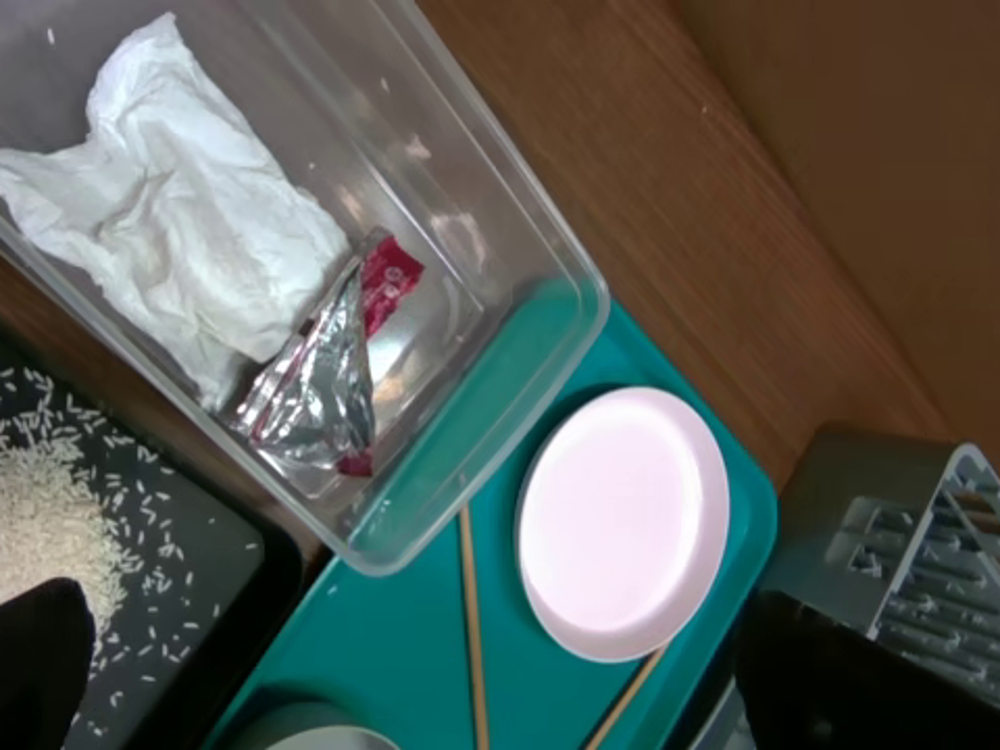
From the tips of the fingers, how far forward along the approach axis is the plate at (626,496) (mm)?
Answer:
~320 mm
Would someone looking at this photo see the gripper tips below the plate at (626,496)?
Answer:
yes
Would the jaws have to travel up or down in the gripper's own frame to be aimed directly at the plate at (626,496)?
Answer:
down
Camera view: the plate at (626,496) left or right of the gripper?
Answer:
right
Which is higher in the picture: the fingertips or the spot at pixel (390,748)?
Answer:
the fingertips
